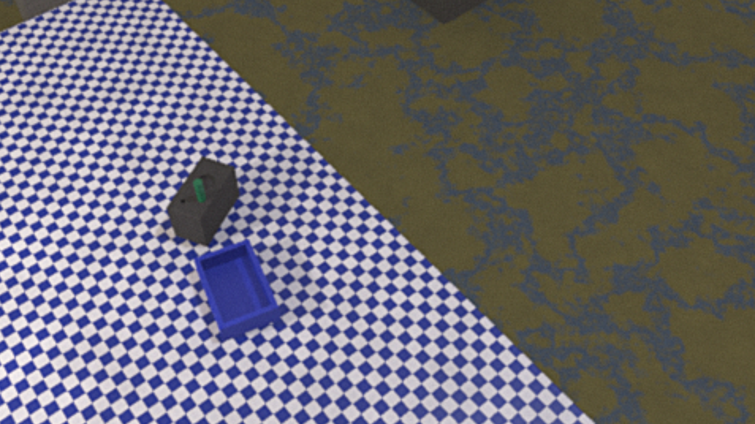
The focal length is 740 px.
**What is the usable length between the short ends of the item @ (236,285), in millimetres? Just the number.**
78

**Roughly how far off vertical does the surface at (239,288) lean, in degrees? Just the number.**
90

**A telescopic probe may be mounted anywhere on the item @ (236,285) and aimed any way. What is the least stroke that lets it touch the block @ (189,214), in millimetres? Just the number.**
25

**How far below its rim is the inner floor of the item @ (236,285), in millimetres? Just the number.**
21

